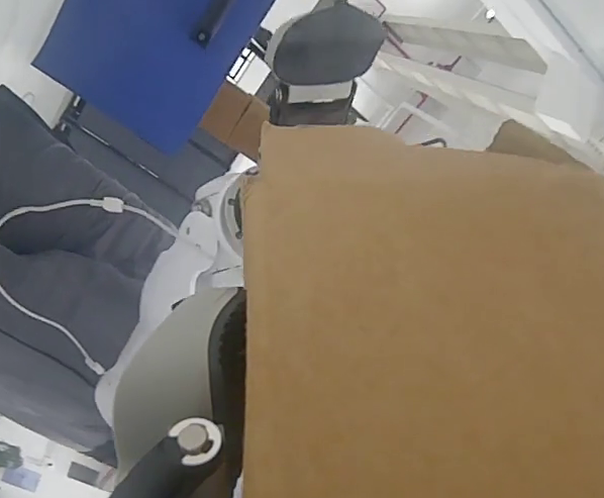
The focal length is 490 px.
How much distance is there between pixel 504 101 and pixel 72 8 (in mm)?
6940

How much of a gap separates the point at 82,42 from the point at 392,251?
1.838 feet

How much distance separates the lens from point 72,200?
76.7 cm

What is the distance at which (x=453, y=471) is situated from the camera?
67 mm

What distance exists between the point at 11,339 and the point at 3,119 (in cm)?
34.2

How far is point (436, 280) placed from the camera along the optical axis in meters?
0.097

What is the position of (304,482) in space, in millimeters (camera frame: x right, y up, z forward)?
(1, -32, 63)

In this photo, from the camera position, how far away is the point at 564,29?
5881 millimetres

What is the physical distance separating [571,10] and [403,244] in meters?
6.884

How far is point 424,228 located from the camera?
10.8 centimetres

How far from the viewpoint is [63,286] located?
2.315 feet

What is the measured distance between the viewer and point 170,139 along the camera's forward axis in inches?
25.67

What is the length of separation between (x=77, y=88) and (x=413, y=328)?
593mm

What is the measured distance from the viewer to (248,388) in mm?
73

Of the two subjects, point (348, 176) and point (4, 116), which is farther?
point (4, 116)

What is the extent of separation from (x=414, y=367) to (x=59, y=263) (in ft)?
2.480

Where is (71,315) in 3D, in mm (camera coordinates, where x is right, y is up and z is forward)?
(-345, -96, 690)

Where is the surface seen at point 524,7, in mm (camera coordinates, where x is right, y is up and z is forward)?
(2380, 2566, 5790)

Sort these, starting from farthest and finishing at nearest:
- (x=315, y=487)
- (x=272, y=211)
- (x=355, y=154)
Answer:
(x=355, y=154) > (x=272, y=211) > (x=315, y=487)

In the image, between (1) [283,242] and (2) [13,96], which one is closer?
(1) [283,242]

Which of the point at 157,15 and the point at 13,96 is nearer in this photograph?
the point at 157,15

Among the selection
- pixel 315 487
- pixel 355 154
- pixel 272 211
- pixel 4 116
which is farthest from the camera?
pixel 4 116

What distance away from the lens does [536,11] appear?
5764 millimetres
